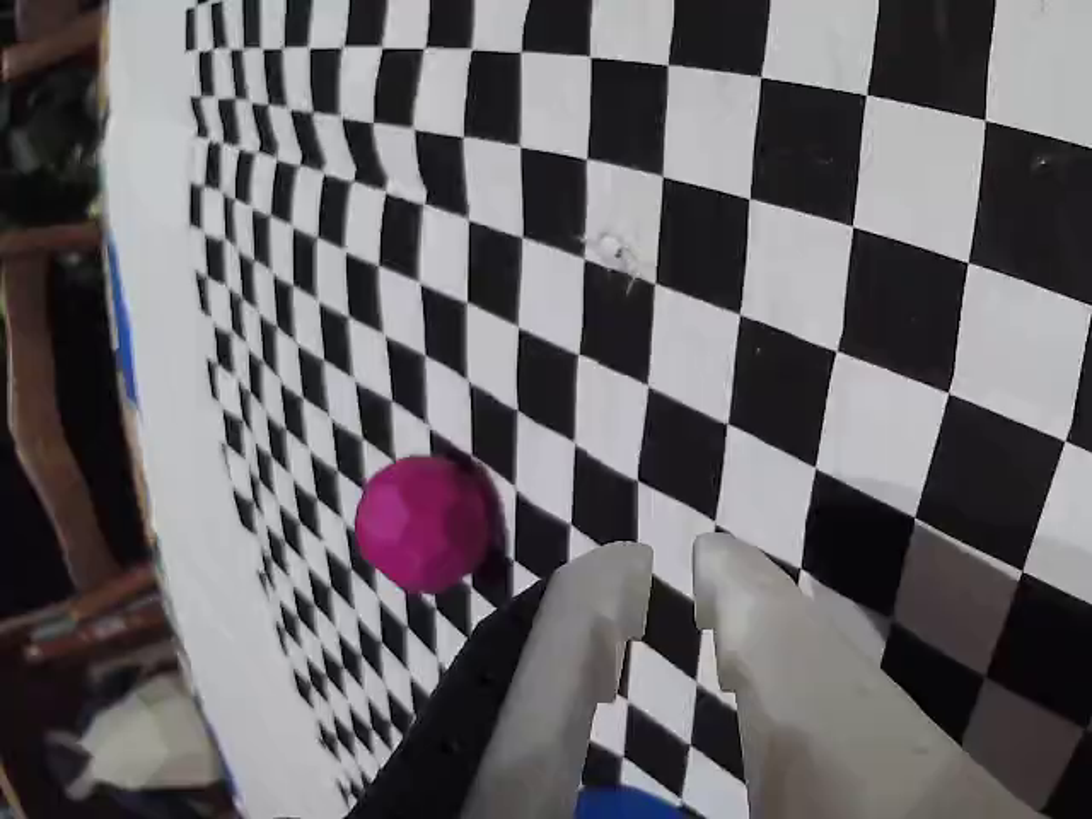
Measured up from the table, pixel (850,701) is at 6 cm.
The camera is 12 cm above the table.
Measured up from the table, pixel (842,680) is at 5 cm.
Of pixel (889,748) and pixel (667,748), pixel (889,748) is higher.
